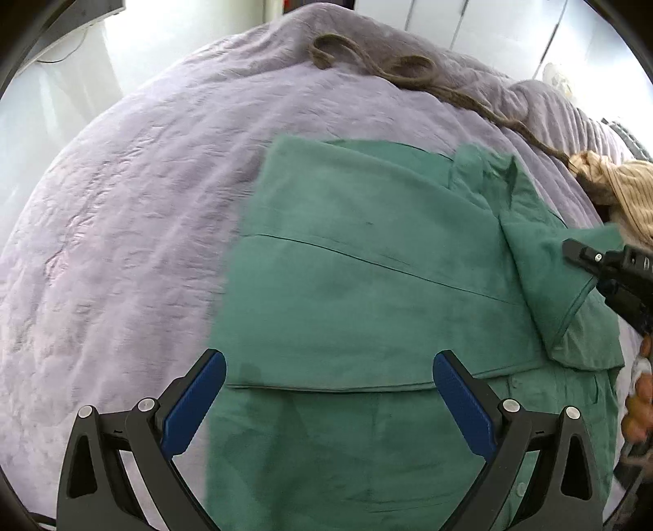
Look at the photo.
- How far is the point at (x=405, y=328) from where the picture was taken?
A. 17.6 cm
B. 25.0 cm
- A
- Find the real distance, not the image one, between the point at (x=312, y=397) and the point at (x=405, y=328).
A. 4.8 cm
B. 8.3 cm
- B
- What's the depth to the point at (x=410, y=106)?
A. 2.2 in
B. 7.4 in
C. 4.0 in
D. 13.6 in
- D
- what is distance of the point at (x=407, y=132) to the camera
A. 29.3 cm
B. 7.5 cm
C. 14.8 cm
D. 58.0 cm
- A
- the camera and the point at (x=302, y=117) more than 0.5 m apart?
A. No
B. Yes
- A
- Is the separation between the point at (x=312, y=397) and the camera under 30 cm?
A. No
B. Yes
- B
